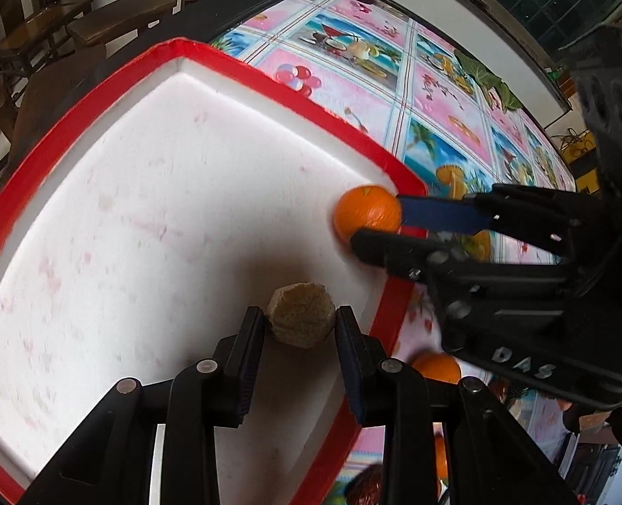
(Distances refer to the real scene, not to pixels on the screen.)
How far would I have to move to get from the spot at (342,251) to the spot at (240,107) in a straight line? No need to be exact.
12 centimetres
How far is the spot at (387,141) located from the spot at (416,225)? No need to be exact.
10 centimetres
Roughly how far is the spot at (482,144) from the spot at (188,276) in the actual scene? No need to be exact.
35 centimetres
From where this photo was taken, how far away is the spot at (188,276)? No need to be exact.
12 centimetres
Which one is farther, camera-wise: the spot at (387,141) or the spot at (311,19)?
The spot at (311,19)
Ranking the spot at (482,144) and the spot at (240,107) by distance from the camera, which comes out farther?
The spot at (482,144)
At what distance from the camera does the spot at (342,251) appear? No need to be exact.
16 centimetres
